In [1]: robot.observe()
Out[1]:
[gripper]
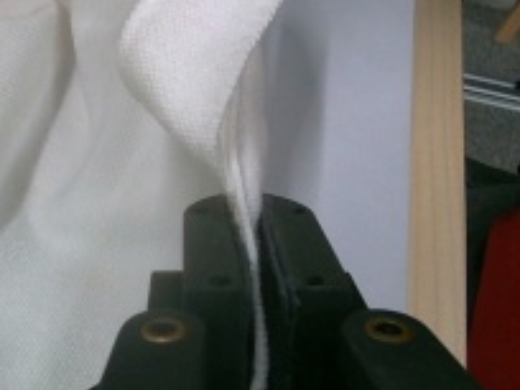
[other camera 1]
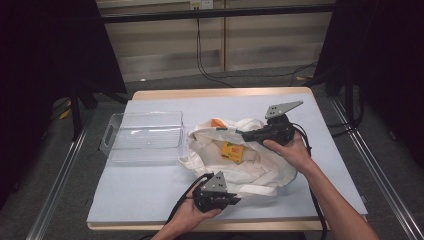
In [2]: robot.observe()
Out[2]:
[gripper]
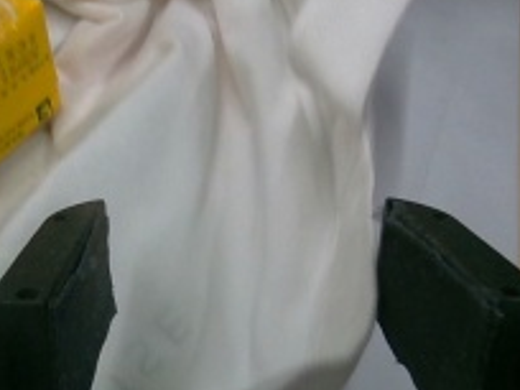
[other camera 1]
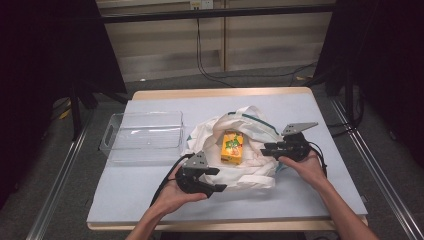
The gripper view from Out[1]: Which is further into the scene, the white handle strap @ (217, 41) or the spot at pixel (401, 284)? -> My answer is the spot at pixel (401, 284).
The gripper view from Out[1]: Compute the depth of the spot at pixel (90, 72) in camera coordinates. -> Somewhere near 176 millimeters.
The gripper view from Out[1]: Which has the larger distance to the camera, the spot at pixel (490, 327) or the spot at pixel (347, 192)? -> The spot at pixel (490, 327) is the more distant one.
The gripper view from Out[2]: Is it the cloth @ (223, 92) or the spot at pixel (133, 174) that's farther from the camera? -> I think the cloth @ (223, 92).
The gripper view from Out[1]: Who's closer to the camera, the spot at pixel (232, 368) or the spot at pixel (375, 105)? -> The spot at pixel (232, 368), I think.
